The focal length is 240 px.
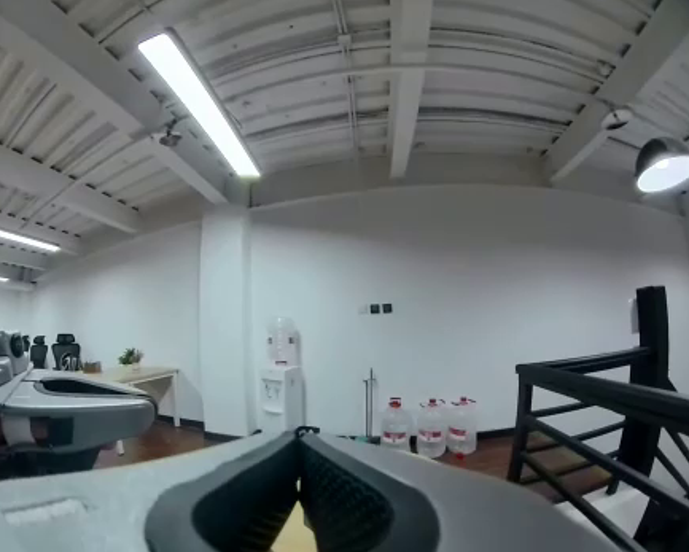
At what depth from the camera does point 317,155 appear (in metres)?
2.342

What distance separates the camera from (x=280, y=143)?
211.6cm

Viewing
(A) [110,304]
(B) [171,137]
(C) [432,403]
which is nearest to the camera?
(B) [171,137]

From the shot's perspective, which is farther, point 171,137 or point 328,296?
point 328,296

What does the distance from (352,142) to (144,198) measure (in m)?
2.484

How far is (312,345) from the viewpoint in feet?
7.028

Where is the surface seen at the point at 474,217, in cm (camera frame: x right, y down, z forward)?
(126.8, -59.7, 231.4)

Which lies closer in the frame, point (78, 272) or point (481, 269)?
point (481, 269)

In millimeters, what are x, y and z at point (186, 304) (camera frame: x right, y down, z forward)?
(-1745, 266, 2315)

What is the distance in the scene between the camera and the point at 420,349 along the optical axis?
2090mm

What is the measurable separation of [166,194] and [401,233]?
8.872 feet

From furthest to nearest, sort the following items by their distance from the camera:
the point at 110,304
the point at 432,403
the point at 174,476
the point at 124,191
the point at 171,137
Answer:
the point at 110,304
the point at 124,191
the point at 432,403
the point at 171,137
the point at 174,476

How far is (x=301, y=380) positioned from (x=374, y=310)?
0.930 metres

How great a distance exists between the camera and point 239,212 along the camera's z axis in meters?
2.316

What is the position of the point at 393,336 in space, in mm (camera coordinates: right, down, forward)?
(453, 531, 2130)

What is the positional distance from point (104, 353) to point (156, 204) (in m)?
2.275

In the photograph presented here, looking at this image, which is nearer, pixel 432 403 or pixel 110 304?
pixel 432 403

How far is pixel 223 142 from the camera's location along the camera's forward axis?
131.6cm

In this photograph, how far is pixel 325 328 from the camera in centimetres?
217.7

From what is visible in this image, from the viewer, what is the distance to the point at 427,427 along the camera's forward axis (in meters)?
1.775

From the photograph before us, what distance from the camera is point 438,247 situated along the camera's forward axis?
2280mm

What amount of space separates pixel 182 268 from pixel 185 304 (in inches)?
17.44

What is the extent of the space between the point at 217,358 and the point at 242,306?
57.3 cm
